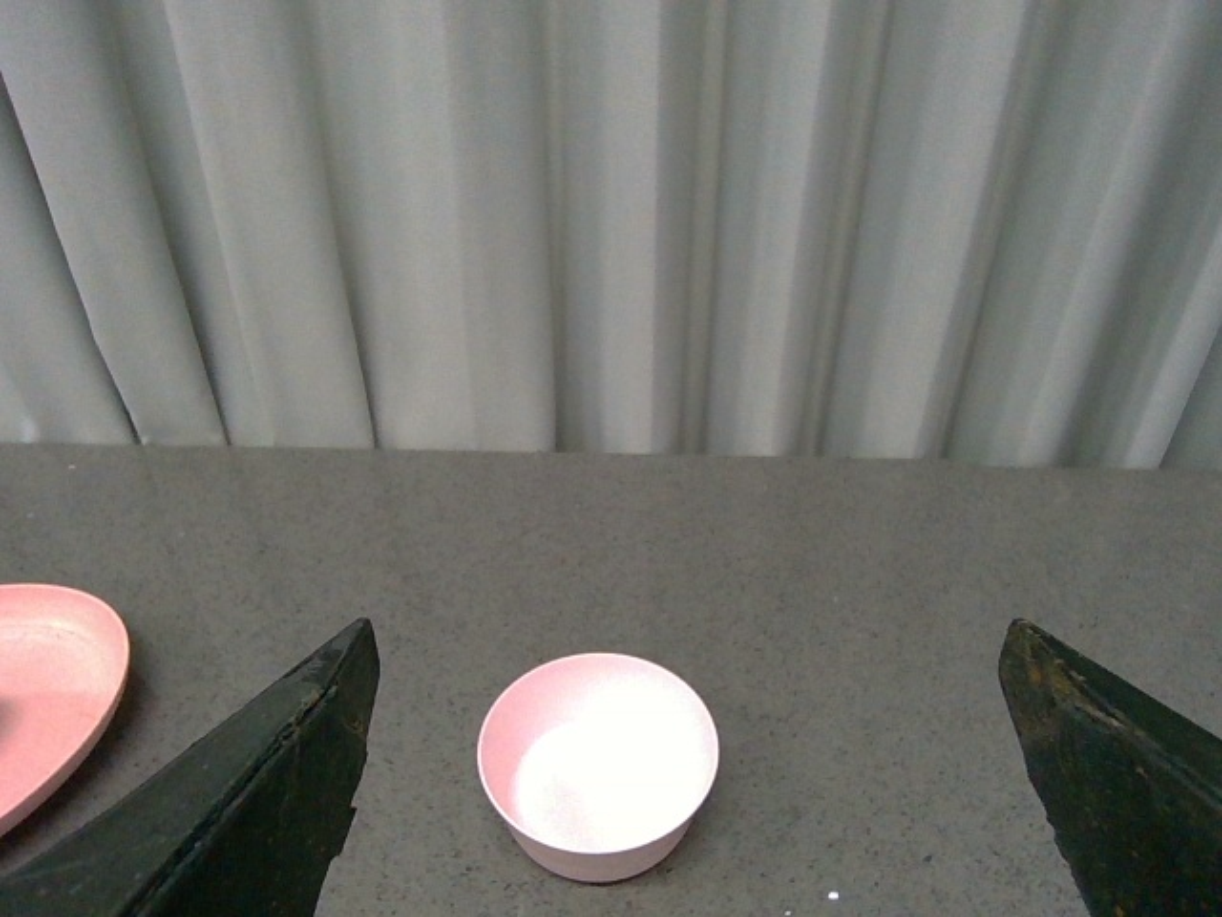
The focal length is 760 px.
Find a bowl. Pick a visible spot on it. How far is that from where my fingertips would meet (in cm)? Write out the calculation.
Where the fingertips would meet: at (671, 638), depth ≈ 10.0 cm
Bowl: at (596, 763), depth ≈ 42.4 cm
Forward = object depth − fingertip depth = 42.4 − 10.0 = 32.4 cm
Right of the fingertips ≈ -1.6 cm
Down from the fingertips ≈ 14.3 cm
Distance = √(forward² + right² + down²) = √(32.4² + (-1.6)² + 14.3²) = 35.5 cm
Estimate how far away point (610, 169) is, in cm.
60.5
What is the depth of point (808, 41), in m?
0.56
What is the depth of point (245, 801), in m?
0.07
